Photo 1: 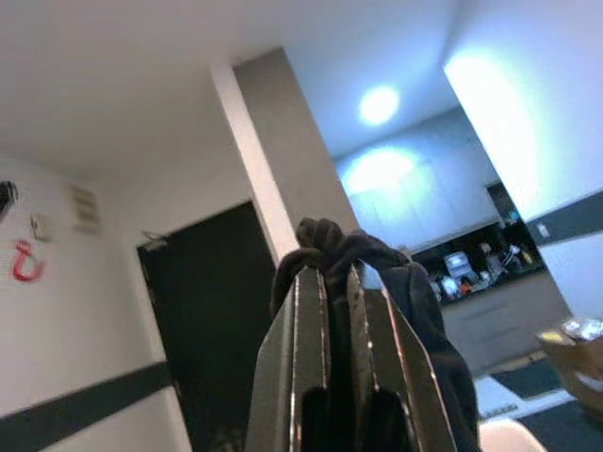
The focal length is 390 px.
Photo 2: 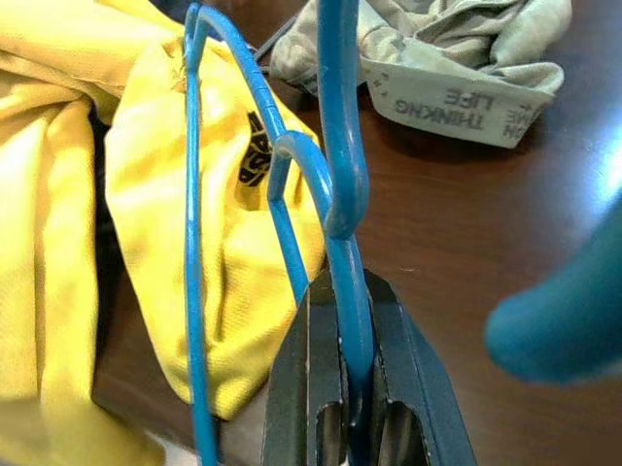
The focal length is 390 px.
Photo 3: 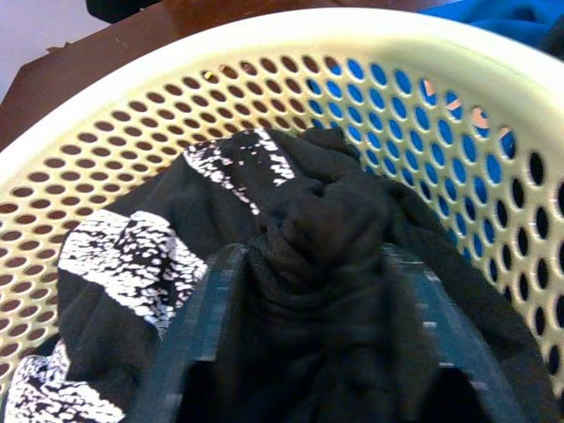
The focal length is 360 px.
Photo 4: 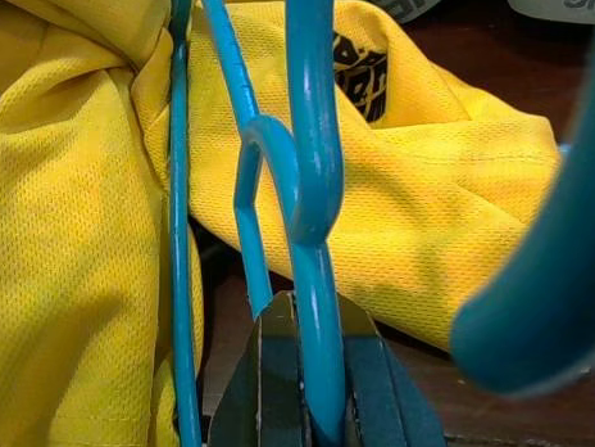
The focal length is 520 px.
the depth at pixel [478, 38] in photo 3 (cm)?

Roughly 10.3 cm.

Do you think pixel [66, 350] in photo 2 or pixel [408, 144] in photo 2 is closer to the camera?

Pixel [66, 350] in photo 2.

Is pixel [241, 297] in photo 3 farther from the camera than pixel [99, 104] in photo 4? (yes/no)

No.

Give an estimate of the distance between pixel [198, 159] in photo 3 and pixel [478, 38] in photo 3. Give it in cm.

Roughly 10.7 cm.

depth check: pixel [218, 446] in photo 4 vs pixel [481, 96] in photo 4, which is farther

Pixel [481, 96] in photo 4.

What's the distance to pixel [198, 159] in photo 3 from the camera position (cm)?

Roughly 14.9 cm.

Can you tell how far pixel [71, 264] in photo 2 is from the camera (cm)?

Roughly 19.5 cm.

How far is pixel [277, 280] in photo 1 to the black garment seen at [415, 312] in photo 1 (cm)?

Roughly 4.0 cm.

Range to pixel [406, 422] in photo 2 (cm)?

Roughly 6.4 cm.

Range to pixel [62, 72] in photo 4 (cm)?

Roughly 14.8 cm.

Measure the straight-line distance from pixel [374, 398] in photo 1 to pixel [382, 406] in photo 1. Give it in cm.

Roughly 0.2 cm.

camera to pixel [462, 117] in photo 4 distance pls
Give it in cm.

Roughly 17.7 cm.

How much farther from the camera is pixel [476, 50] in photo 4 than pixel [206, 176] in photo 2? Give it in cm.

5.9 cm.

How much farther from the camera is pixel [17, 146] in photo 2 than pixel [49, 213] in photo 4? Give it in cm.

7.1 cm.

